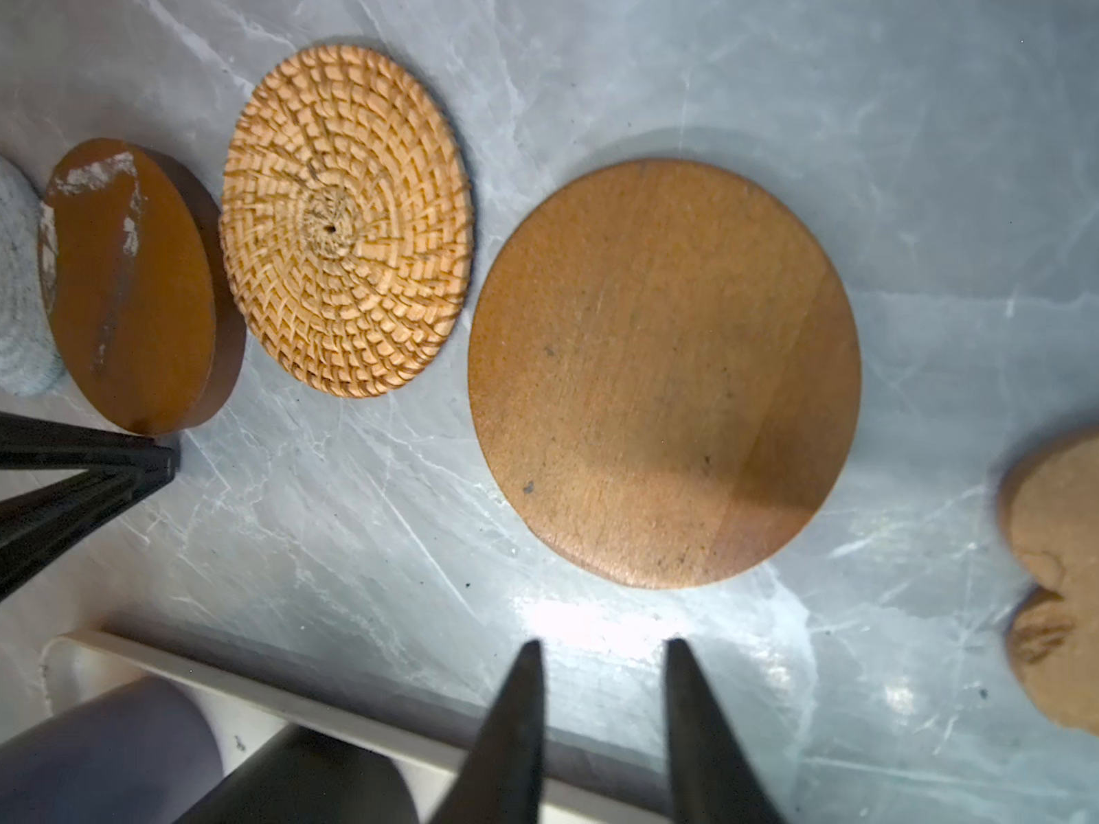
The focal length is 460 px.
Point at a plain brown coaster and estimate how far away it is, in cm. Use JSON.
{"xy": [667, 370], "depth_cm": 12.5}
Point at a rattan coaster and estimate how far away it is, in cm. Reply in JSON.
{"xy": [347, 210], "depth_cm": 15.6}
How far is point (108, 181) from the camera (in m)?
0.180
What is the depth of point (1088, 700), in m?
0.110
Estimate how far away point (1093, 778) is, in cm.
11.8
